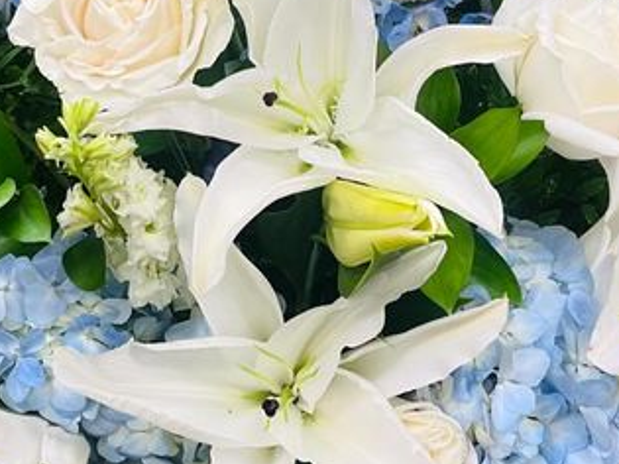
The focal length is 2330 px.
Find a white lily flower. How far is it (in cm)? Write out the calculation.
Location: (291, 402)
Edge pixels: (67, 386), (496, 335)
Size in pixels = √((496 - 67)² + (386 - 335)²) = 432 px
Real size ≈ 17.2 cm
Depth = focal length · real size / size in pixels = 2330 · 17.2 / 432 = 92.8 cm
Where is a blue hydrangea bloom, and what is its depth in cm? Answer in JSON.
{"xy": [562, 425], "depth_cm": 96.6}
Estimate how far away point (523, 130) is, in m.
0.977
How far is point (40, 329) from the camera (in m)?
0.966
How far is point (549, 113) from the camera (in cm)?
97.7
